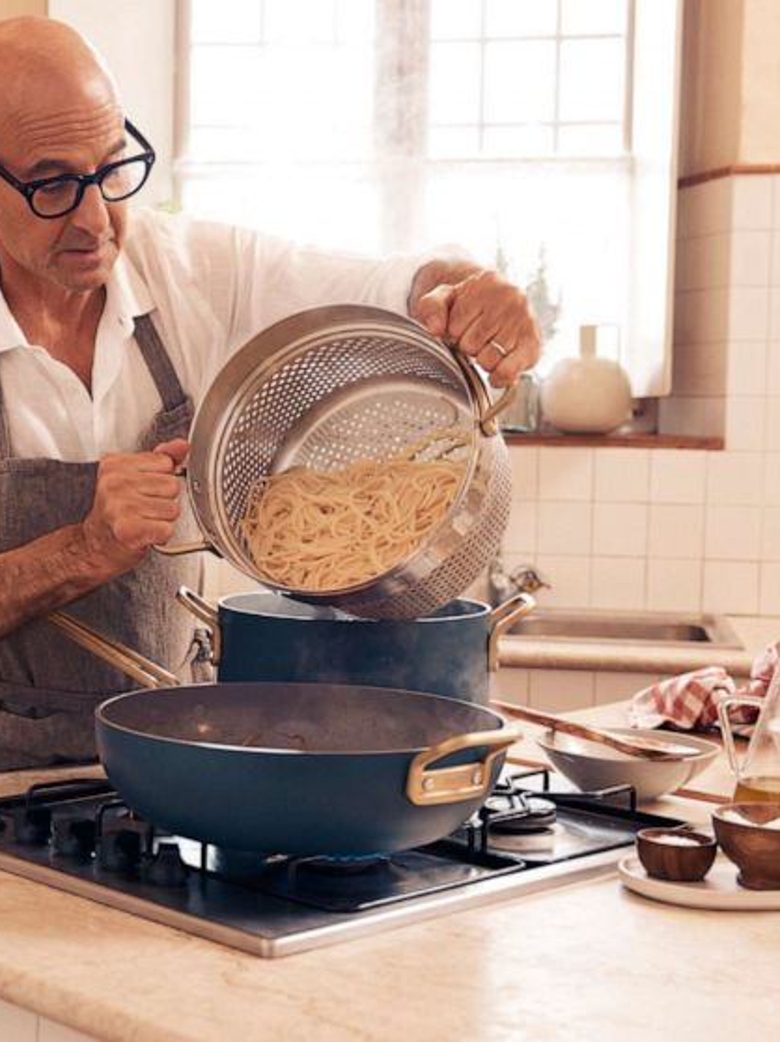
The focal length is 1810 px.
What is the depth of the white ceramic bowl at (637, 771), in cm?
183.5
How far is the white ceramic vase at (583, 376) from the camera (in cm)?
380.7
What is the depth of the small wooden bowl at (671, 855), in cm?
147.9
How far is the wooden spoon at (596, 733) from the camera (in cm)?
188.0
